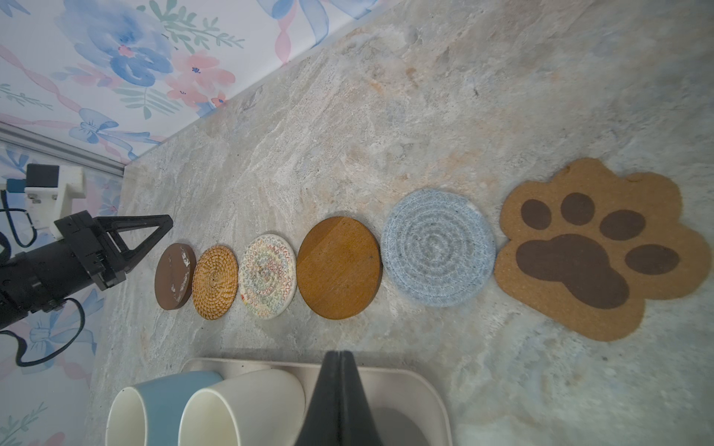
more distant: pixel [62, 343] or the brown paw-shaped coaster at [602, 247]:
pixel [62, 343]
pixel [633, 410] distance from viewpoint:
17 cm
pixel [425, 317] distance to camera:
24 cm
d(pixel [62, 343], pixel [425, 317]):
78 cm
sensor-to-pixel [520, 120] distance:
23 cm
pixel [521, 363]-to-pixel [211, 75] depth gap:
25 cm
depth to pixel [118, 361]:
50 cm
